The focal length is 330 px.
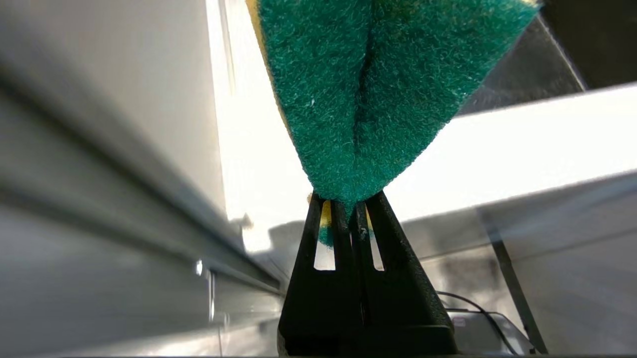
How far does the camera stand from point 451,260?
0.998 metres

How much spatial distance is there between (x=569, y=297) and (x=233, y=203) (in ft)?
3.026

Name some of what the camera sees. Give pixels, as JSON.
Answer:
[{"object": "green scouring sponge", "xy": [378, 89]}]

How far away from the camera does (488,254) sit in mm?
1002

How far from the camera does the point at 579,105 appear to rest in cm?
37.1

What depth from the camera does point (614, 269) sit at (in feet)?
2.213

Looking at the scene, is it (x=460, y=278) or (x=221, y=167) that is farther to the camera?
(x=460, y=278)

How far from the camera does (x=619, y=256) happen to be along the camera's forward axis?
659 millimetres

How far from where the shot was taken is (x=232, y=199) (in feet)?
0.943

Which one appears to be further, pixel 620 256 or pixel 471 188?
pixel 620 256

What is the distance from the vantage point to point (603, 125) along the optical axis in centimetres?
36.0

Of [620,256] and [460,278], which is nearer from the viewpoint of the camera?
[620,256]

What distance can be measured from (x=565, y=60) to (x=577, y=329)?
25.58 inches

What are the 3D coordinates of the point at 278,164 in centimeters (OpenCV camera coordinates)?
(-4.1, -1.5, 34.1)

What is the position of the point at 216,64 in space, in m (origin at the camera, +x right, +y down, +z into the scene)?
(-0.104, -0.117, 0.333)

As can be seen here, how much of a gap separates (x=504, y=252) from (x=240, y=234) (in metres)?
0.979

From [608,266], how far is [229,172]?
0.829 metres

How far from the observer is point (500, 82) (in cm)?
67.6
